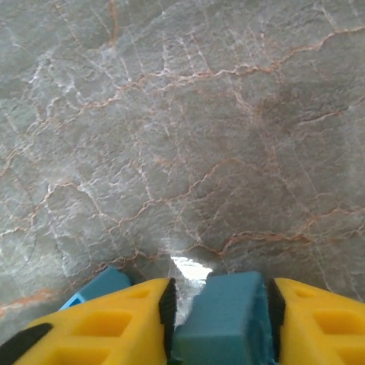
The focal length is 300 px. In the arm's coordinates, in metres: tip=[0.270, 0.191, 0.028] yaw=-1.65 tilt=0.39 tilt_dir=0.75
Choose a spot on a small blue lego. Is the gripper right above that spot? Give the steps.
Small blue lego: pixel (226, 320)
Where the gripper would land: (222, 291)
Gap right in the picture: about 0.004 m
Gap up in the picture: about -0.001 m
Picture right, in the arm's axes = (cos(yaw), sin(yaw)) = (cos(-1.65), sin(-1.65)) = (-0.079, -0.997)
Picture up, in the arm's axes = (-sin(yaw), cos(yaw)) = (0.997, -0.079)
Move = gap right * picture right + gap up * picture up = 0.004 * (-0.079, -0.997) + (-0.001) * (0.997, -0.079) = (-0.001, -0.004) m
Target = tip + move = (0.270, 0.191) + (-0.001, -0.004) = (0.269, 0.187) m
Length of the move = sqrt((-0.001)^2 + (-0.004)^2) = 0.004 m
Lined up (within 0.02 m)? 0.004 < 0.02, so yes
